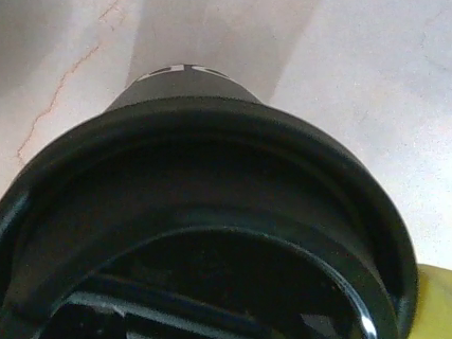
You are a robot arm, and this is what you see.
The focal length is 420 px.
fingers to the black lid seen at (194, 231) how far 3.4 cm
